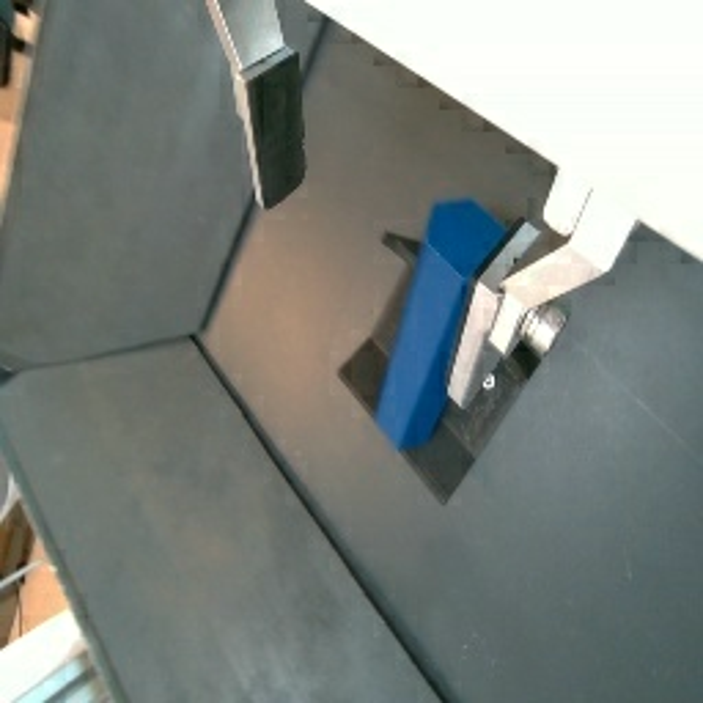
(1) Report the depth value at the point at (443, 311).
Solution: About 9 in.
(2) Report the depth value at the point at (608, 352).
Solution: About 12 in.
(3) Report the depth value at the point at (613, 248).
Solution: About 3 in.
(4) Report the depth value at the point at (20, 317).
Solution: About 18 in.
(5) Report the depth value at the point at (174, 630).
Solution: About 15 in.
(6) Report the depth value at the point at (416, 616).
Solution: About 15 in.
